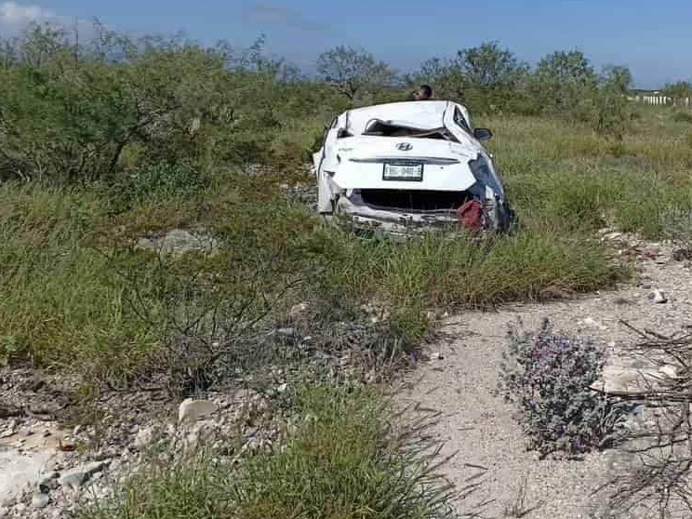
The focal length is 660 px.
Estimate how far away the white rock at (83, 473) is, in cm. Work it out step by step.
Edges: (60, 484), (107, 461)
Real span ~ 20.8 cm
Apparent span = sqrt((107 - 60)**2 + (484 - 461)**2) = 52 px
Distance = focal length * real span / apparent span = 660 * 20.8 / 52 = 264.0 cm
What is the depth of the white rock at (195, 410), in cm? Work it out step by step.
Edges: (177, 412), (218, 406)
Real span ~ 19.5 cm
Apparent span = sqrt((218 - 177)**2 + (412 - 406)**2) = 41 px
Distance = focal length * real span / apparent span = 660 * 19.5 / 41 = 313.9 cm
